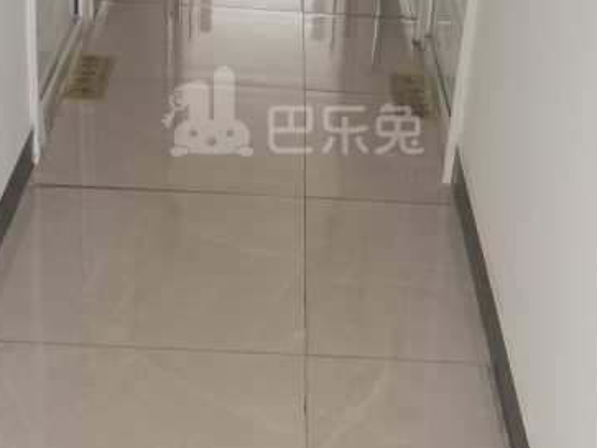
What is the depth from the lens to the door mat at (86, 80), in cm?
349.9
